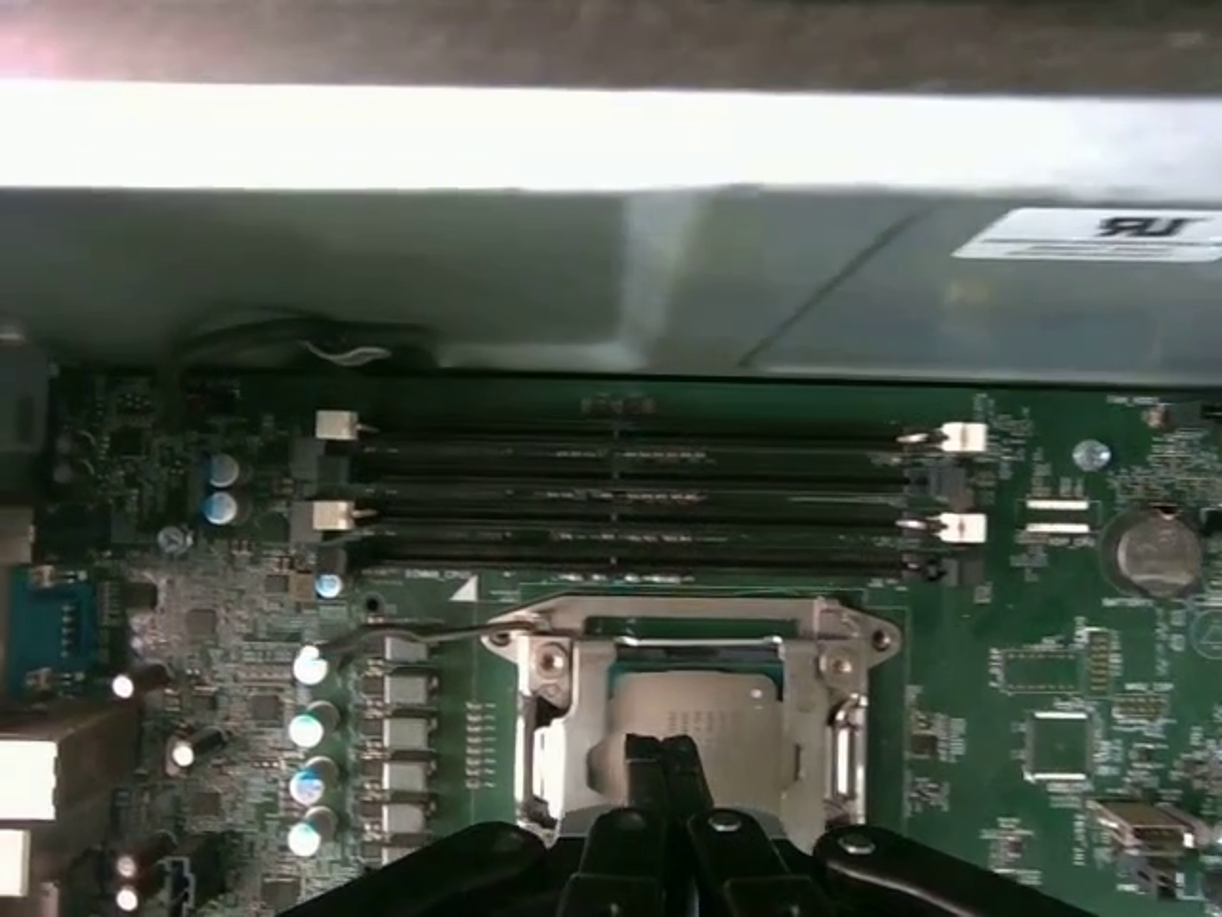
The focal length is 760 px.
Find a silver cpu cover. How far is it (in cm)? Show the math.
Position in the image: (783, 740)
Edge pixels: (520, 696), (864, 728)
Apparent size = √((864 − 520)² + (728 − 696)²) = 345 px
Actual size ≈ 8.3 cm
Distance from the camera = focal length × actual size / apparent size = 760 × 8.3 / 345 = 18.3 cm
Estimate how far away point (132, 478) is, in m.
0.187
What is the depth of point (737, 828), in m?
0.112
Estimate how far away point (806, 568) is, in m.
0.184
